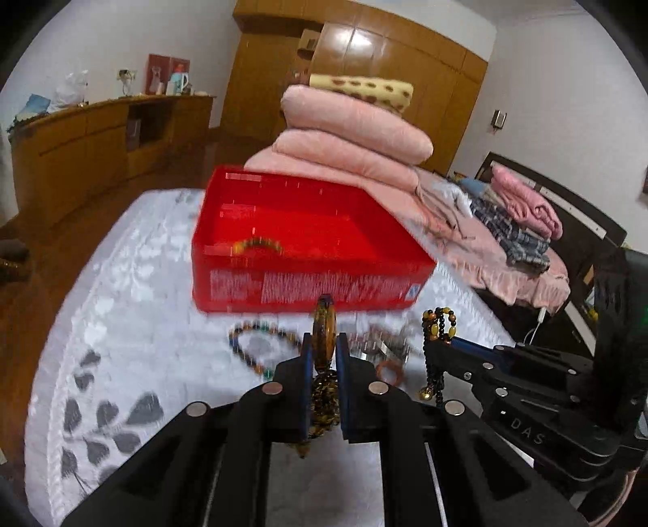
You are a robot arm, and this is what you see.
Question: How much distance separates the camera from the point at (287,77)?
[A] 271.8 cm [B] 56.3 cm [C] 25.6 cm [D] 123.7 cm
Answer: A

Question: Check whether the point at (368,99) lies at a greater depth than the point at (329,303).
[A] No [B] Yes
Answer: B

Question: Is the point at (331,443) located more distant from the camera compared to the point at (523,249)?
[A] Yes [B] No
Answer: B

